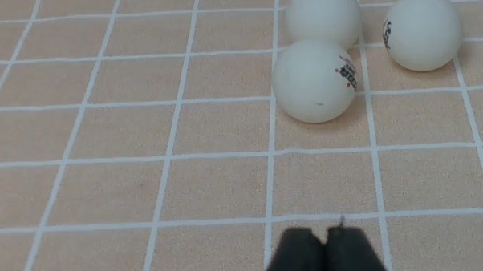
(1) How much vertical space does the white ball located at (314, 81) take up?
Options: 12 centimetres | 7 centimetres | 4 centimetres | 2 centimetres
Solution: 4 centimetres
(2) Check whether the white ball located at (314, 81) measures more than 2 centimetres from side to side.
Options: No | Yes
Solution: Yes
